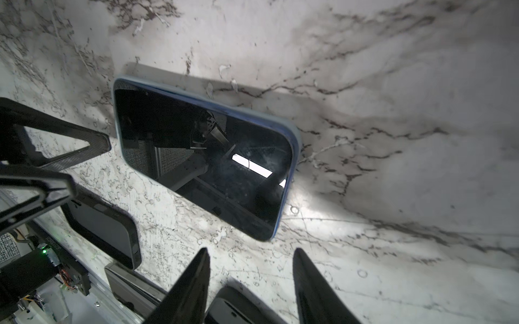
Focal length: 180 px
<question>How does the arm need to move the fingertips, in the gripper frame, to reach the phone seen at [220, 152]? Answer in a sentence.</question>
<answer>Move the gripper 0.02 metres to the left, 0.04 metres up and 0.04 metres forward.</answer>
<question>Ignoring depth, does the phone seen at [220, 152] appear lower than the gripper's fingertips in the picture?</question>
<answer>No.</answer>
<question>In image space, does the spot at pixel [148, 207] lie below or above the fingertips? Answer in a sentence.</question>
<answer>The spot at pixel [148, 207] appears above the fingertips in the photo.</answer>
